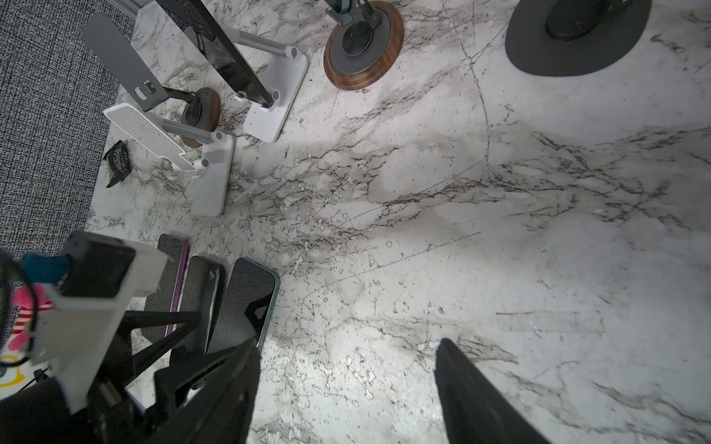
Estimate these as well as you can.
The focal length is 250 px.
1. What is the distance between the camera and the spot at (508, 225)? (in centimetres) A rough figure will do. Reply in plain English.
The spot at (508, 225) sits 19 centimetres from the camera.
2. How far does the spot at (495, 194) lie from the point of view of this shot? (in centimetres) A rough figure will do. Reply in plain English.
Seen from the camera, the spot at (495, 194) lies at a depth of 19 centimetres.
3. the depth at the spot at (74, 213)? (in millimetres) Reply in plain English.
In camera coordinates, the spot at (74, 213) has a depth of 591 millimetres.
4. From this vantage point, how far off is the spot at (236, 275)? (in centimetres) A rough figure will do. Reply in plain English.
Seen from the camera, the spot at (236, 275) lies at a depth of 30 centimetres.
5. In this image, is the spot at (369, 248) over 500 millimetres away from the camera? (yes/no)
No.
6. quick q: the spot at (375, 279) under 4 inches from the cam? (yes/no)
No.
